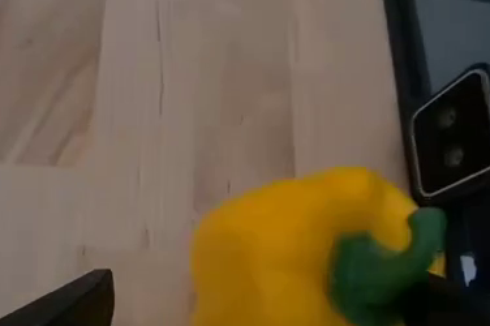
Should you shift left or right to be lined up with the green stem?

right

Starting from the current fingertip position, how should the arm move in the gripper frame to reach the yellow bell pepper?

9 mm to the right, 1 mm down, 14 mm back

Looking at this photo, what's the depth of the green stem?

~100 mm

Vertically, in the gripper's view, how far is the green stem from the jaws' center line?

9 mm up

